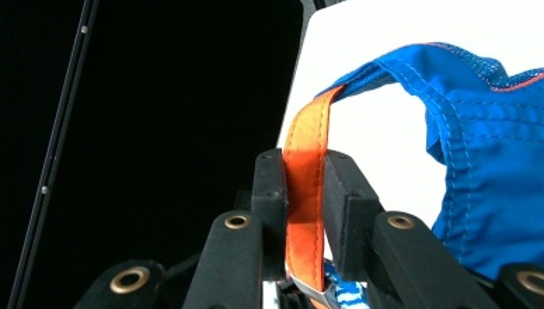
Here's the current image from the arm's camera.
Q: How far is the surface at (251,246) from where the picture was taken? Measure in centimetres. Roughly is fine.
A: ~6 centimetres
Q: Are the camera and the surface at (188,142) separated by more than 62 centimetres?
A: yep
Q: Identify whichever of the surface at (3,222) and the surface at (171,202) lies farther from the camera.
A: the surface at (171,202)
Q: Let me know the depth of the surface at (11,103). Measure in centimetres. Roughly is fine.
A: ~94 centimetres
